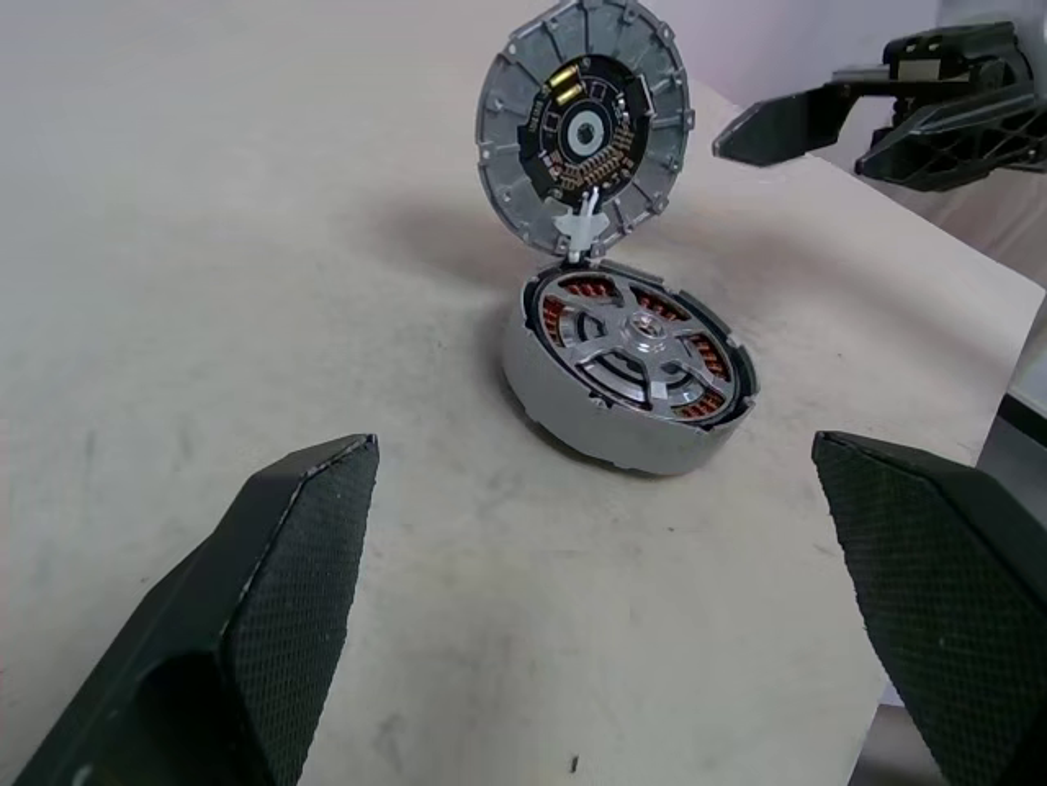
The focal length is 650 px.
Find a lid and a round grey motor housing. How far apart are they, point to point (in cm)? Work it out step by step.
Lid: at (583, 113), depth: about 23.1 cm
Round grey motor housing: at (630, 372), depth: about 22.0 cm
Difference in the image plane: about 9.5 cm
Depth difference = 23.1 - 22.0 = 1.1 cm
Straight-line distance = sqrt(difference in the image plane^2 + depth difference^2) = sqrt(9.5^2 + 1.1^2) = 9.6 cm
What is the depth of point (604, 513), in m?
0.208
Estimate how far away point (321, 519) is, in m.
0.080
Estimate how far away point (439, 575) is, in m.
0.173
